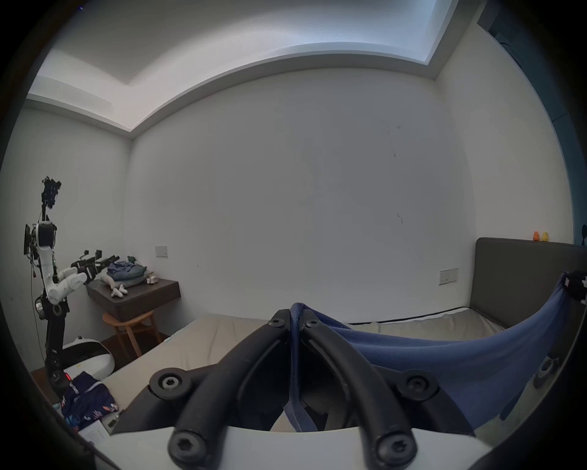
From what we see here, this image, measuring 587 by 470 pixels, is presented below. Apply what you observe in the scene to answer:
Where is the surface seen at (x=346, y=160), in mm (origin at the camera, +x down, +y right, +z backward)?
(-448, 314, -939)

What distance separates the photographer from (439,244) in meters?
0.85

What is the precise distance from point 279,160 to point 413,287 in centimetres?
115.3

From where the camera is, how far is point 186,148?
1.13 meters

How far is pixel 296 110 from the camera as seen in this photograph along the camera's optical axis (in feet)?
3.20

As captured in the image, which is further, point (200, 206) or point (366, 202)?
point (200, 206)

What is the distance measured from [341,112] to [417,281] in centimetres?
118.3

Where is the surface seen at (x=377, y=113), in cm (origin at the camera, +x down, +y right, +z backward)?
(-80.9, 55.1, -88.1)

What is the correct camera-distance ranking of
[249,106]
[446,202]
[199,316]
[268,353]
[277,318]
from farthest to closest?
[199,316] > [249,106] > [446,202] > [277,318] > [268,353]

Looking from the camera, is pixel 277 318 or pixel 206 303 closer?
pixel 277 318

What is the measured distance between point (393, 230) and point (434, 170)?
0.52 metres

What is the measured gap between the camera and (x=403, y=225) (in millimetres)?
895

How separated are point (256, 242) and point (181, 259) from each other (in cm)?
67.3

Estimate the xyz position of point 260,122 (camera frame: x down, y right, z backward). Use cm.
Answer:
(-77.5, -23.0, -101.9)

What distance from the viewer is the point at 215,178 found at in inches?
42.80

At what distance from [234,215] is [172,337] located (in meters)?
0.88

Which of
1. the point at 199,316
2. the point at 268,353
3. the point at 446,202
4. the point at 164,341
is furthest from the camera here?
the point at 199,316

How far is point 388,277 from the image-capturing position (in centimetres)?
92.0

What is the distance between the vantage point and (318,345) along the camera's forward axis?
7.3cm

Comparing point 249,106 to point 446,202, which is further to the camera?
point 249,106

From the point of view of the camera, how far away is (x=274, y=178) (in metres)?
1.02

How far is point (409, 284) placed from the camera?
2.936ft

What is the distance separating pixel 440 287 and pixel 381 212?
665mm
